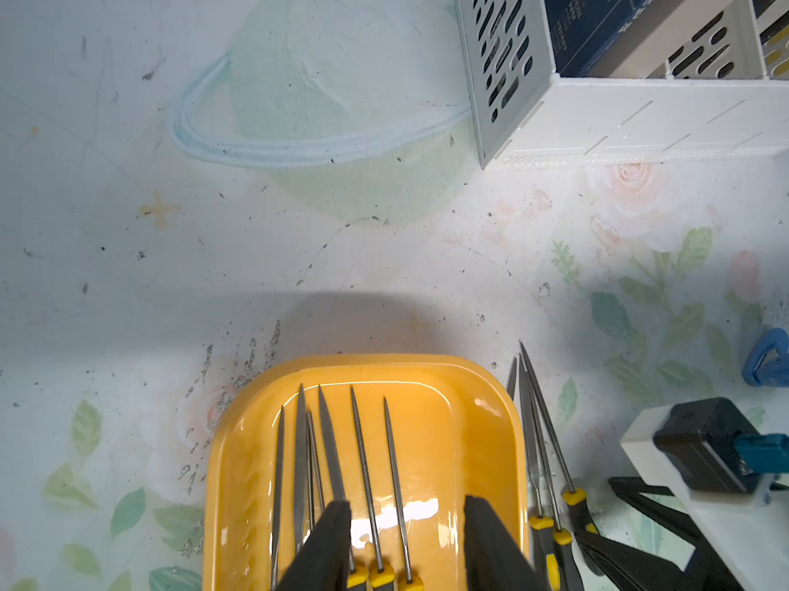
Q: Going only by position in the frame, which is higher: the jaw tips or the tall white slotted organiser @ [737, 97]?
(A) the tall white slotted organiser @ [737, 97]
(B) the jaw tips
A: (A)
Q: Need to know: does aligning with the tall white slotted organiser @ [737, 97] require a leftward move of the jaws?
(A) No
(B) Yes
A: (A)
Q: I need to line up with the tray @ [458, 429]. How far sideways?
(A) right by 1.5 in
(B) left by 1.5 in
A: (A)
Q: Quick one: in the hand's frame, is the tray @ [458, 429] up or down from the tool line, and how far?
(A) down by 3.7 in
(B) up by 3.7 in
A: (A)
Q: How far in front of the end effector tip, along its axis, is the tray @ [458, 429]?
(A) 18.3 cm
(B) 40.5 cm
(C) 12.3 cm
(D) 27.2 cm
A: (C)
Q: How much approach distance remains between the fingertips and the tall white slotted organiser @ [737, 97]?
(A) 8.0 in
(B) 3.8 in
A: (A)
